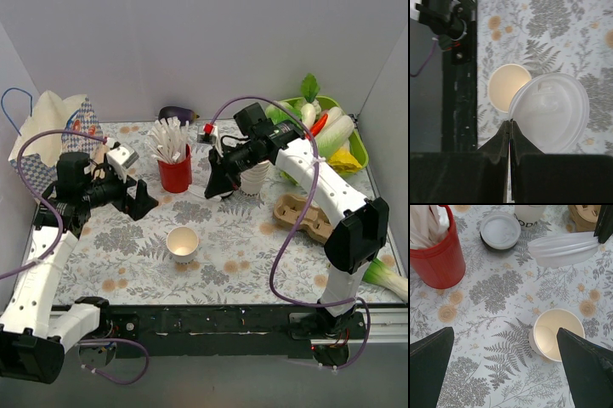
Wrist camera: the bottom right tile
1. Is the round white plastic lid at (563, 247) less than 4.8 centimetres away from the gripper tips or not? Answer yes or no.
No
